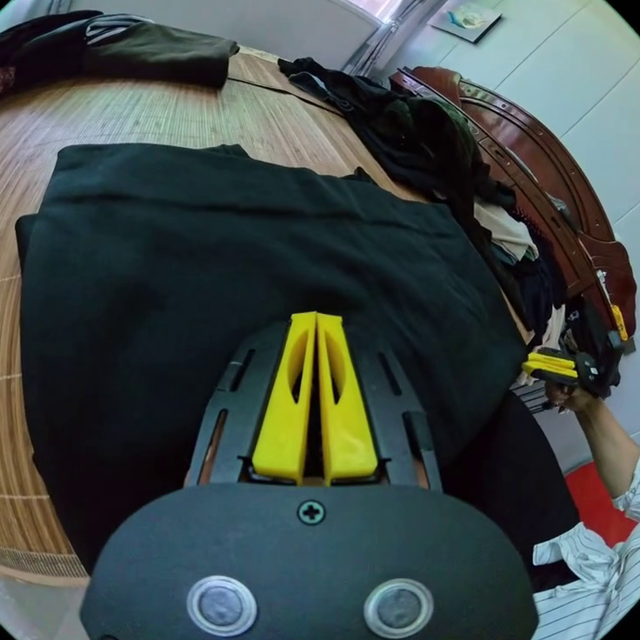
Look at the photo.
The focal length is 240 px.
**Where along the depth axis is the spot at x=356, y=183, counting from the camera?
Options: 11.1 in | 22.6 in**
11.1 in

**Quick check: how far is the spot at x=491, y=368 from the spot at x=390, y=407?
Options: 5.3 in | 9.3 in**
9.3 in

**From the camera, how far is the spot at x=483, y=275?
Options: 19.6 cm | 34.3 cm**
34.3 cm

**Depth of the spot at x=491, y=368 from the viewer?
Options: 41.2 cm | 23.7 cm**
23.7 cm

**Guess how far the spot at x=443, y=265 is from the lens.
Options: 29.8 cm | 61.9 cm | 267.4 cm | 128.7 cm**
29.8 cm

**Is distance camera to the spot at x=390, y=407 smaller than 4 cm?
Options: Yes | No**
No

